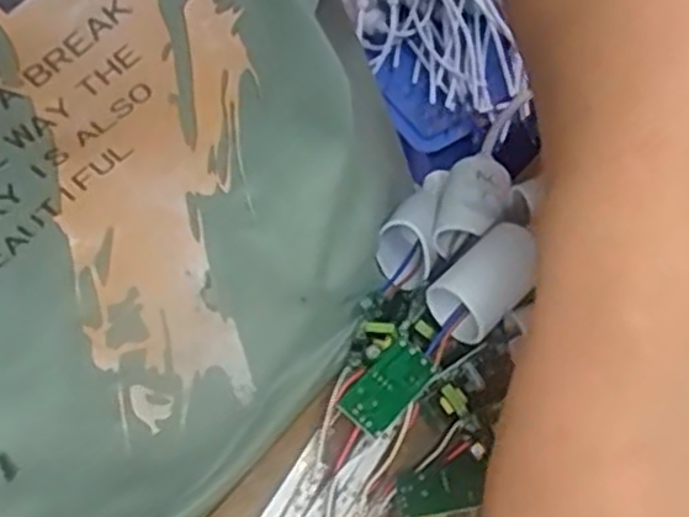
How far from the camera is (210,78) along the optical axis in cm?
25.9

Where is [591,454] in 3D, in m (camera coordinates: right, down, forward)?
(0.065, 0.052, 0.218)

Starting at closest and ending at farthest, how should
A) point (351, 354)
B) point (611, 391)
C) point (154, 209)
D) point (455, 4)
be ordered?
point (611, 391) < point (154, 209) < point (351, 354) < point (455, 4)

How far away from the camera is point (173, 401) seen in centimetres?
29.8

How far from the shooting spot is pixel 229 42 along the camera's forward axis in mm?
253

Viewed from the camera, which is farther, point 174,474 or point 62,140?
point 174,474

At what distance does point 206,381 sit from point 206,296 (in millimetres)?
31

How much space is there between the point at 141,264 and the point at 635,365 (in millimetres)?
162

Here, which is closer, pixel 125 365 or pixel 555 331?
pixel 555 331

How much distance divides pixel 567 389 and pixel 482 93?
2.021ft

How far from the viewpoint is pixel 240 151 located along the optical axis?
28.1cm

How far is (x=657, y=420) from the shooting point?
22.0 centimetres

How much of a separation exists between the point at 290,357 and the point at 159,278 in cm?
5.5

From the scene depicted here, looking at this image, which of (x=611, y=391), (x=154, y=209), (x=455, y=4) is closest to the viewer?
(x=611, y=391)

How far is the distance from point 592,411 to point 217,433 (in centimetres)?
13.9

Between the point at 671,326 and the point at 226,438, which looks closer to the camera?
the point at 671,326

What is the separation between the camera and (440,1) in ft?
2.68

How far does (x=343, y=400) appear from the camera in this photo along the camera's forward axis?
1.016 feet

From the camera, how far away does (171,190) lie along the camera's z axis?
27.9 centimetres

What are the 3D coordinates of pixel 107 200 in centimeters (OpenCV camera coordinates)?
(-7.4, -1.8, 27.2)

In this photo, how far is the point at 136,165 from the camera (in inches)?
10.59

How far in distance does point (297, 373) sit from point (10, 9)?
0.16 m

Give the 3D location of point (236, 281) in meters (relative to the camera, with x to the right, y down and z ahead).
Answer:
(-0.037, 0.008, 0.296)
